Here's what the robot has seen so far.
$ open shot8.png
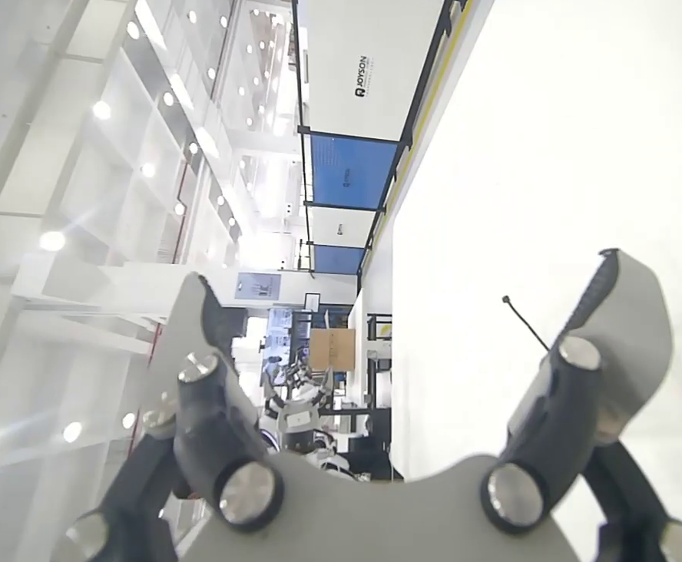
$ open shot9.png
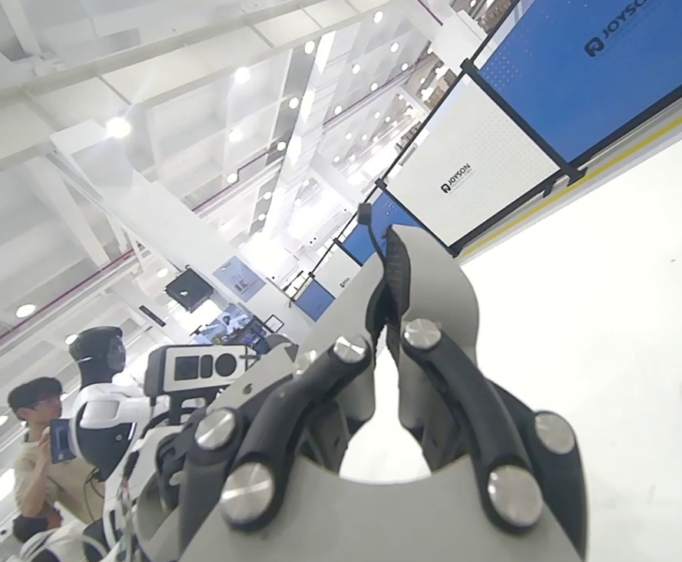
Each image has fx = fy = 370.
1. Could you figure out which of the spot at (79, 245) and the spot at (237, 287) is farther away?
the spot at (79, 245)
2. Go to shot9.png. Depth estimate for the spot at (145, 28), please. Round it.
approx. 6.0 m
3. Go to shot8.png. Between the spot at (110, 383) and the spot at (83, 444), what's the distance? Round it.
approx. 0.9 m
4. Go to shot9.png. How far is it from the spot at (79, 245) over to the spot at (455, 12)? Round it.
approx. 10.0 m
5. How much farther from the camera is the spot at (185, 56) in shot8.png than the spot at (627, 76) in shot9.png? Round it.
5.1 m
